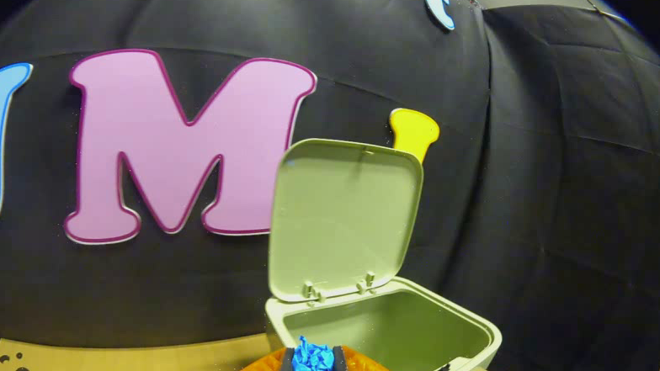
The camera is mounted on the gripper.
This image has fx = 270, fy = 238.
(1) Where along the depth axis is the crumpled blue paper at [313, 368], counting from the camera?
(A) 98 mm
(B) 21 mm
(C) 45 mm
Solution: (A)
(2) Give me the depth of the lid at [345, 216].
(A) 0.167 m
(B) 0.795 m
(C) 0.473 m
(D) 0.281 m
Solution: (D)
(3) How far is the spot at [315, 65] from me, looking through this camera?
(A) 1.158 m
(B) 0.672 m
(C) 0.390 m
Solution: (C)
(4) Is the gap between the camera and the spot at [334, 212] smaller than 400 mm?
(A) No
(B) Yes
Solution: (B)
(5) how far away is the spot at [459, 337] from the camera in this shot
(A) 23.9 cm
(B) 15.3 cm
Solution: (A)
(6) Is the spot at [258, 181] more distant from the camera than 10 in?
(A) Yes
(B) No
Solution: (A)
